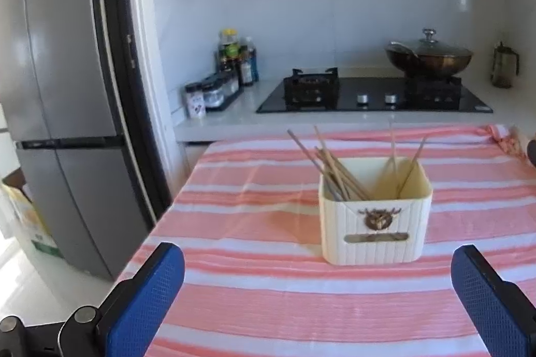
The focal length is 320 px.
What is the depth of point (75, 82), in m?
0.834
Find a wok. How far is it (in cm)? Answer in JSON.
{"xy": [432, 59], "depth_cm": 93.2}
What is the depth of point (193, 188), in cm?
71.0
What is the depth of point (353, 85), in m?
1.225
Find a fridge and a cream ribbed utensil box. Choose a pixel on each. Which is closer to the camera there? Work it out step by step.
Fridge: pixel (69, 150), depth ≈ 96.8 cm
Cream ribbed utensil box: pixel (383, 229), depth ≈ 44.5 cm
Depths: 44.5 < 96.8
Answer: cream ribbed utensil box
